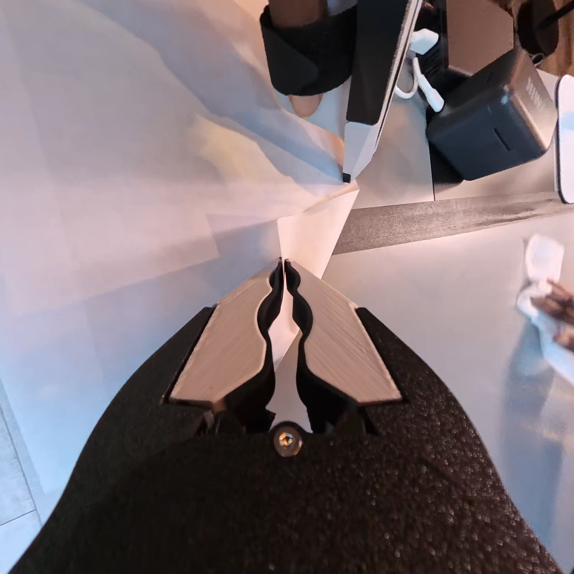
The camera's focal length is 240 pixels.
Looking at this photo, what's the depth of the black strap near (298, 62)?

0.094 m

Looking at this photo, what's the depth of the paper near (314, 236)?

0.169 m

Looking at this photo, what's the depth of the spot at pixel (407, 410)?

0.062 m

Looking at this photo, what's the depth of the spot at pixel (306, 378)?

0.071 m

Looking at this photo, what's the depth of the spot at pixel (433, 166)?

0.222 m

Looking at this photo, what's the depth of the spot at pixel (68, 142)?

0.111 m

